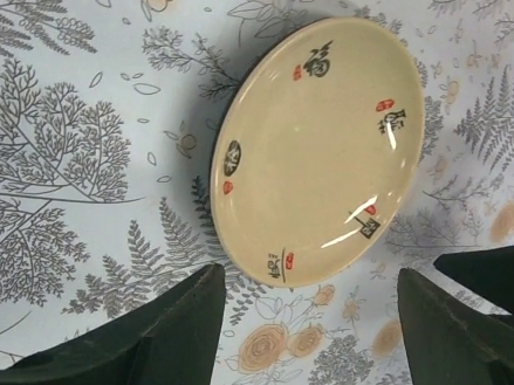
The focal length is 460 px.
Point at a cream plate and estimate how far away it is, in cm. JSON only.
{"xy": [319, 144], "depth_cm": 26.0}
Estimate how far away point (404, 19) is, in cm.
27.4
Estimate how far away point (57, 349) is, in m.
0.082
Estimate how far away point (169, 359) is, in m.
0.092
